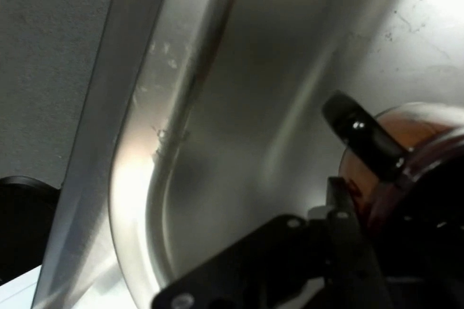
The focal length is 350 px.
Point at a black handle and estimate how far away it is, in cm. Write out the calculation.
Location: (365, 135)
Edges: (351, 150), (378, 123)
Apparent size = sqrt((378 - 351)^2 + (150 - 123)^2) = 38 px
Physical size ≈ 1.5 cm
Distance = focal length * physical size / apparent size = 350 * 1.5 / 38 = 13.8 cm
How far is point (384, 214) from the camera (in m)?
0.133
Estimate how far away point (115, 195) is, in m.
0.200
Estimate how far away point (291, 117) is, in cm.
28.2
